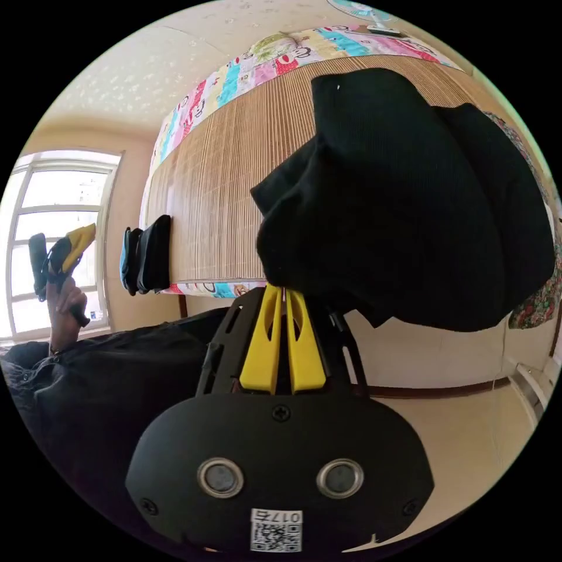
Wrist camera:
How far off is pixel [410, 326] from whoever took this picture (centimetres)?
~79.8 centimetres.
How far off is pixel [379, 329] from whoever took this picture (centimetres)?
~90.2 centimetres.
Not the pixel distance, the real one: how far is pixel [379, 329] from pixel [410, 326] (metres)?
~0.201 metres.
